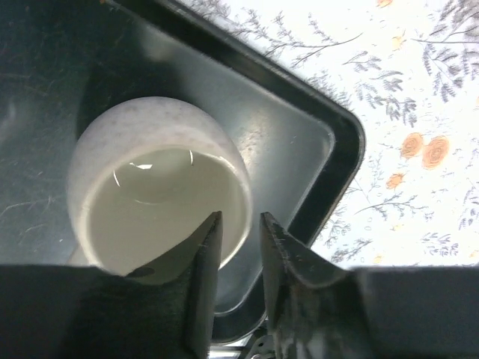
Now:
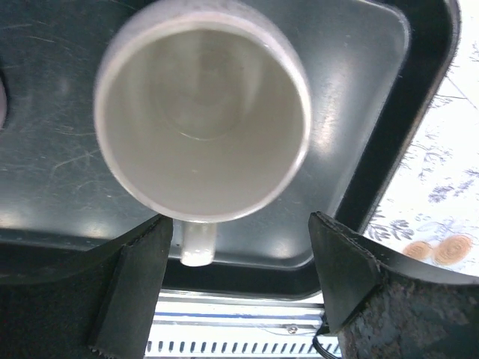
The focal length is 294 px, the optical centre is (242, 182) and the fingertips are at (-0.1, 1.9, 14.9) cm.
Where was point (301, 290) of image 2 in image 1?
[230, 334]
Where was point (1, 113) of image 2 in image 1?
out of view
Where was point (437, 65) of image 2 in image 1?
[349, 170]
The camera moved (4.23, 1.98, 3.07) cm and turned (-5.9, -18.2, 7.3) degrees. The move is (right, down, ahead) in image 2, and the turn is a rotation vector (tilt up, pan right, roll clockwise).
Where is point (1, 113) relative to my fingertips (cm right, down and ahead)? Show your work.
Match in image 1: out of view, so can't triangulate
Estimated depth: about 16.7 cm
Right of the camera: about -13.9 cm
Down from the camera: about -4.0 cm
From the fingertips = (right, down, depth) - fingertips = (-13.9, -4.0, 16.7) - (-0.1, 1.9, 14.9) = (-13.8, -5.9, 1.8) cm
Is that point where the fingertips would close? no
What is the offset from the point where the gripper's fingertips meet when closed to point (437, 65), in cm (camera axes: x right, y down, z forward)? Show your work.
Match in image 1: (349, 170)
Lens distortion: small
With the camera's turn undone = (349, 170) rotated by (5.9, 18.2, -7.3) degrees = (470, 111)
Shift in y = 111 - 65 = 46 px
Pixels from centre = 111 - 182 = -71 px
Depth = (focal length * move down - pixels from centre * move ahead) / shift = (294 * 1.98 - (-71) * 3.07) / 46 = (582.12 - (-217.97)) / 46 = 800.09 / 46 = 17.4 cm
Right of the camera: about 11.7 cm
Down from the camera: about -7.1 cm
From the fingertips = (right, down, depth) - fingertips = (11.7, -7.1, 17.4) - (-0.1, 1.9, 14.9) = (11.8, -9.0, 2.5) cm
Is that point where the fingertips would close? no
